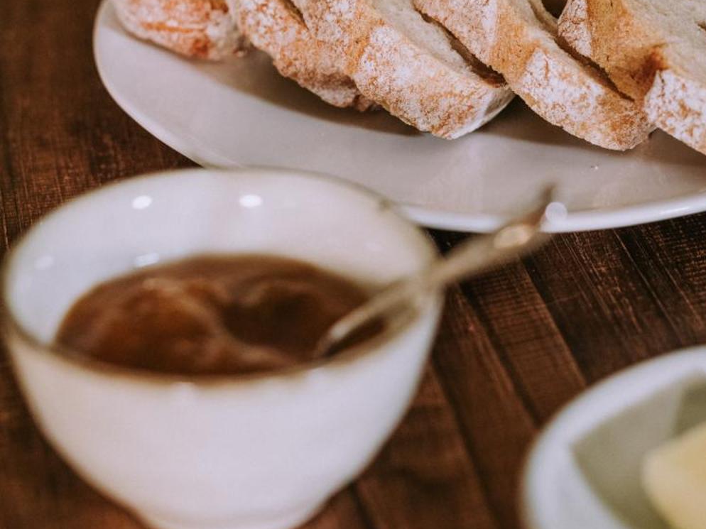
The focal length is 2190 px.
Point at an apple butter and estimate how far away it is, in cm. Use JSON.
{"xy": [209, 314], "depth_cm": 51.2}
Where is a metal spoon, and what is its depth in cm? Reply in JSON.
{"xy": [447, 270], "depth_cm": 50.8}
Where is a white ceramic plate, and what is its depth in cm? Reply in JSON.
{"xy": [511, 140], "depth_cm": 64.5}
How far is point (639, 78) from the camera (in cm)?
63.2
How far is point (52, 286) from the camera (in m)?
0.513
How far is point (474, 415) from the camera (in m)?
0.560
